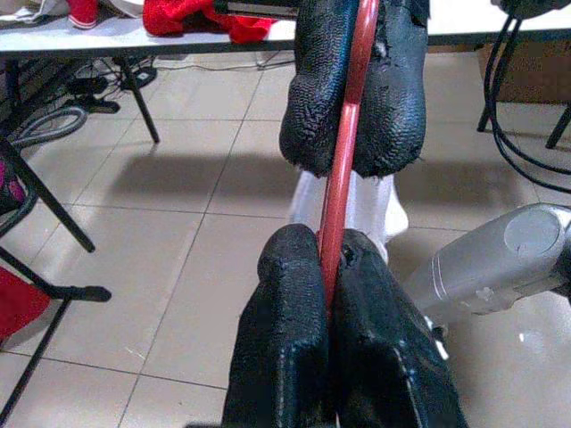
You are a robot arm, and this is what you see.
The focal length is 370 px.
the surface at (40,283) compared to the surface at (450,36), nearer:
The surface at (450,36)
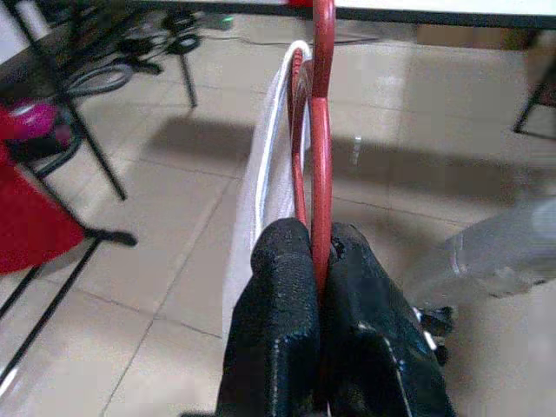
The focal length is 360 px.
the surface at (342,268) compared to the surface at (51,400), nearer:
The surface at (342,268)
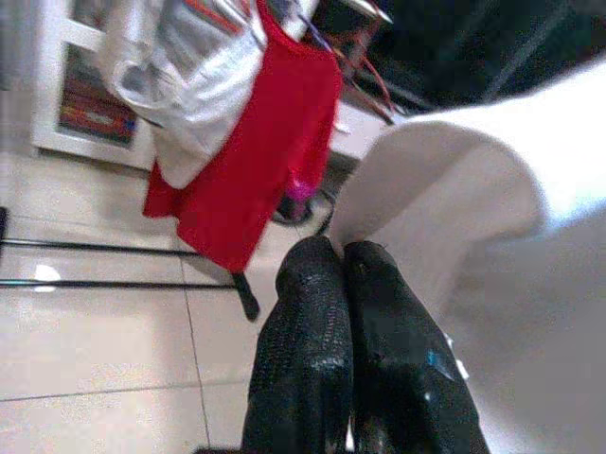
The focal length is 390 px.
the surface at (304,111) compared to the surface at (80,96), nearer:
The surface at (304,111)
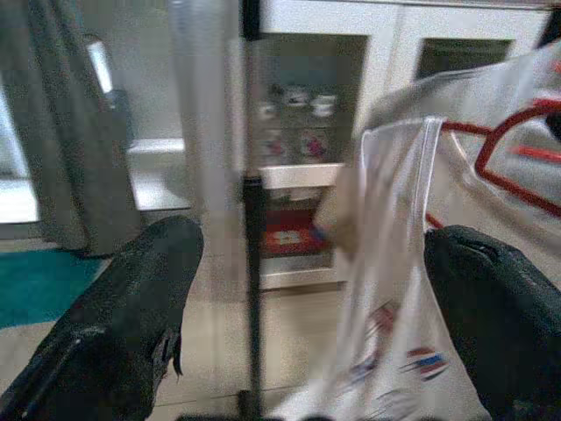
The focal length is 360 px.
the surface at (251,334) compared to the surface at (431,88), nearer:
The surface at (431,88)
